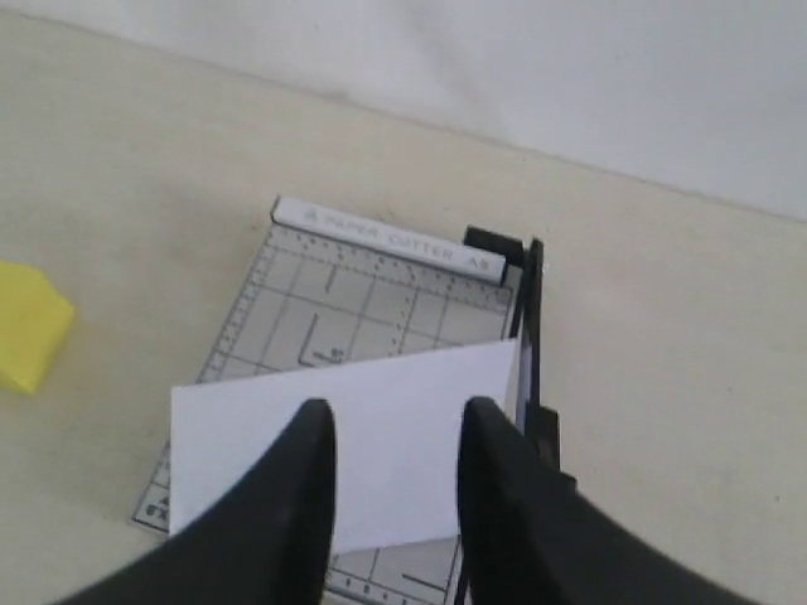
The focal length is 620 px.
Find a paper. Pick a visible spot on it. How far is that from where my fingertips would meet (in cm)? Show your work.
Where the fingertips would meet: pixel (398, 441), depth ≈ 12.0 cm
Paper: pixel (399, 406), depth ≈ 37.0 cm
Ahead = object depth - fingertip depth = 37.0 - 12.0 = 25.0 cm
Right of the fingertips ≈ -0.1 cm
Down from the fingertips ≈ 4.6 cm
Straight-line distance = √(ahead² + right² + down²) = √(25.0² + (-0.1)² + 4.6²) = 25.4 cm
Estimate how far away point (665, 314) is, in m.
0.449
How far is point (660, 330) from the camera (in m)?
0.443
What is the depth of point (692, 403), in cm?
41.6
